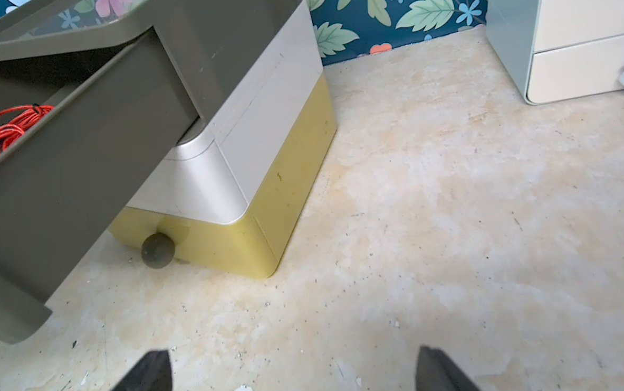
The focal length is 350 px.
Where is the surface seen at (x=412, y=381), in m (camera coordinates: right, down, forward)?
(0.061, 0.107, 0.237)

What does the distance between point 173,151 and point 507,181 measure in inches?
10.66

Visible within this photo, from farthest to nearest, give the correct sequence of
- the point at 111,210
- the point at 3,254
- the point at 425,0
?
the point at 425,0
the point at 111,210
the point at 3,254

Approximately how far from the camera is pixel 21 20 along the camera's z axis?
25.7cm

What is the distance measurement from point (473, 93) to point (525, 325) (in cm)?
24.4

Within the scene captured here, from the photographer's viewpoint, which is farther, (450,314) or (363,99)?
(363,99)

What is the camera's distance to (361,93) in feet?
1.48

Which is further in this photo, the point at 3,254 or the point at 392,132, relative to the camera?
the point at 392,132

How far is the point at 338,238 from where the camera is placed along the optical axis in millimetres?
318

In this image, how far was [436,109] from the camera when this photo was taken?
39.8 centimetres

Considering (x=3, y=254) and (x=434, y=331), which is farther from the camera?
(x=434, y=331)

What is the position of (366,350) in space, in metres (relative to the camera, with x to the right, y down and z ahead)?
(0.036, 0.097, 0.254)

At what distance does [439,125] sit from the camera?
1.248ft

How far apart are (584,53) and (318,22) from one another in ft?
1.05

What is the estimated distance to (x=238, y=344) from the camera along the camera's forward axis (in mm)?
277

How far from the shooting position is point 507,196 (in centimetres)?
30.6

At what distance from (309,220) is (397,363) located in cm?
13.6

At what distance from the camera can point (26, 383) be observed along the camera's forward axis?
296mm

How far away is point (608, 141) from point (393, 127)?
17.9 cm

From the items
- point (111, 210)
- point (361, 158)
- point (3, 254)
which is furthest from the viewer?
point (361, 158)

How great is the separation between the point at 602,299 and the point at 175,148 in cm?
27.8

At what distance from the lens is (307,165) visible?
34.8 cm

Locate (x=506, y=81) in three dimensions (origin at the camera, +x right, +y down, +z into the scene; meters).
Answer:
(0.210, -0.118, 0.400)
